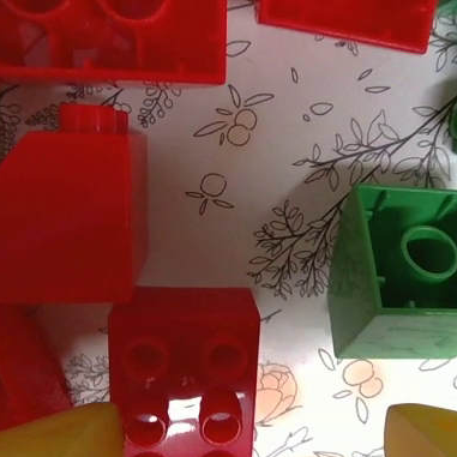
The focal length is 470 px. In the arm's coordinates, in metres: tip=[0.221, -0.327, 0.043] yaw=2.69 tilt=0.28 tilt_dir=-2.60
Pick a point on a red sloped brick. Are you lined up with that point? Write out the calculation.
Red sloped brick: pixel (53, 218)
Going straight down, the gripper lands at: (262, 395)
Offset right in the picture ≈ -0.036 m
Offset up in the picture ≈ 0.042 m
Picture right, in the arm's axes = (cos(yaw), sin(yaw)) = (cos(2.69), sin(2.69)) = (-0.900, 0.436)
Picture up, in the arm's axes = (-sin(yaw), cos(yaw)) = (-0.436, -0.900)
Move = offset right · picture right + offset up · picture up = -0.036 · (-0.900, 0.436) + 0.042 · (-0.436, -0.900) = (0.014, -0.053) m
Goal = tip + move = (0.221, -0.327) + (0.014, -0.053) = (0.235, -0.380) m
Length of the move = √(0.014² + (-0.053)²) = 0.055 m
Lined up (within 0.02 m)? 0.055 ≥ 0.02, so no
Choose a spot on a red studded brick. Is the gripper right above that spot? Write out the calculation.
Red studded brick: pixel (186, 410)
Going straight down, the gripper lands at: (262, 395)
Offset right in the picture ≈ -0.017 m
Offset up in the picture ≈ -0.002 m
Picture right, in the arm's axes = (cos(yaw), sin(yaw)) = (cos(2.69), sin(2.69)) = (-0.900, 0.436)
Picture up, in the arm's axes = (-sin(yaw), cos(yaw)) = (-0.436, -0.900)
Move = offset right · picture right + offset up · picture up = -0.017 · (-0.900, 0.436) + (-0.002) · (-0.436, -0.900) = (0.016, -0.006) m
Goal = tip + move = (0.221, -0.327) + (0.016, -0.006) = (0.237, -0.333) m
Length of the move = √(0.016² + (-0.006)²) = 0.017 m
Lined up (within 0.02 m)? 0.017 < 0.02, so yes
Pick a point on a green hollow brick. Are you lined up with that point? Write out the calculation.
Green hollow brick: pixel (425, 275)
Going straight down, the gripper lands at: (262, 395)
Offset right in the picture ≈ 0.033 m
Offset up in the picture ≈ 0.027 m
Picture right, in the arm's axes = (cos(yaw), sin(yaw)) = (cos(2.69), sin(2.69)) = (-0.900, 0.436)
Picture up, in the arm's axes = (-sin(yaw), cos(yaw)) = (-0.436, -0.900)
Move = offset right · picture right + offset up · picture up = 0.033 · (-0.900, 0.436) + 0.027 · (-0.436, -0.900) = (-0.041, -0.010) m
Goal = tip + move = (0.221, -0.327) + (-0.041, -0.010) = (0.180, -0.337) m
Length of the move = √((-0.041)² + (-0.010)²) = 0.042 m
Lined up (within 0.02 m)? 0.042 ≥ 0.02, so no
